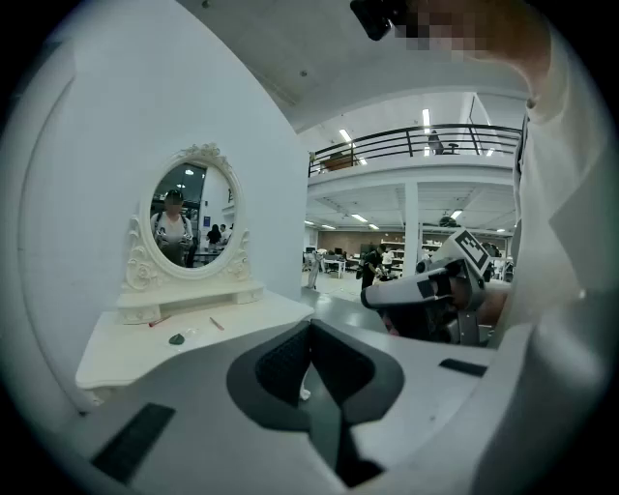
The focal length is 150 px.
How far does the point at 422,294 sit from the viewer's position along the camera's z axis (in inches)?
4.87

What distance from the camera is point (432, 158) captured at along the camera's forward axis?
5.950 ft

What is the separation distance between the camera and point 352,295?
3656 mm

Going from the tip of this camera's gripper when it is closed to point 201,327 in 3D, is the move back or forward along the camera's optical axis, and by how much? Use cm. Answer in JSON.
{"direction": "forward", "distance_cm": 35.2}

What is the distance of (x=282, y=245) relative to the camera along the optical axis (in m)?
1.12

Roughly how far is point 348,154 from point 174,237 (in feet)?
12.27

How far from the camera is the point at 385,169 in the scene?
2.39m

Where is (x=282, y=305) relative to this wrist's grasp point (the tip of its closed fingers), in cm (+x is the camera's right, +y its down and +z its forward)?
(-14.3, 27.2, 67.2)

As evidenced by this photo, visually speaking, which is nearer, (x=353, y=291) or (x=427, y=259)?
(x=427, y=259)

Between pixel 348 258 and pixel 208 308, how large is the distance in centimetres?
538.9

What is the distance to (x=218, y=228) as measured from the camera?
75.9cm

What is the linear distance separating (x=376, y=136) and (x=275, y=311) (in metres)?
3.94

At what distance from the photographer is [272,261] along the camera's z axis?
1.05 m

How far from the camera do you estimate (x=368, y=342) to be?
69mm

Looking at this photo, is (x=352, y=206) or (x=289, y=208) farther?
(x=352, y=206)

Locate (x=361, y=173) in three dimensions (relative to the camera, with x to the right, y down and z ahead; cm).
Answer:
(110.7, -152.6, 270.9)

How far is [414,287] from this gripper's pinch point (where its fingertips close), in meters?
0.10

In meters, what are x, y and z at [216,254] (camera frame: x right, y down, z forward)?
(-0.516, 0.039, 0.755)

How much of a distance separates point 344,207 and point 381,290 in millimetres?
4609

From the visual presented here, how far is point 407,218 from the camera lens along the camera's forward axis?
2.16 metres

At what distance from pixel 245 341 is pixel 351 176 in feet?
11.15

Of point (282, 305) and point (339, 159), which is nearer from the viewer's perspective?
point (282, 305)

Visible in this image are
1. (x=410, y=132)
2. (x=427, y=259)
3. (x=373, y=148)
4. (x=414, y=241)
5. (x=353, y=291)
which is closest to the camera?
(x=427, y=259)

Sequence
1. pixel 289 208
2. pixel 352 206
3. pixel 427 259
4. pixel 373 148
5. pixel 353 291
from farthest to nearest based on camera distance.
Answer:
pixel 352 206 → pixel 353 291 → pixel 373 148 → pixel 289 208 → pixel 427 259

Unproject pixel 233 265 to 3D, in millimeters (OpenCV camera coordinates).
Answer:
(-433, 103, 808)

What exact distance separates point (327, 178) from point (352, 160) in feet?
2.35

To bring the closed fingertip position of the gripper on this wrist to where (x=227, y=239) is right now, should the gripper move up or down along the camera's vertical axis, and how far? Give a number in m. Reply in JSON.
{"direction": "up", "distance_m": 0.105}
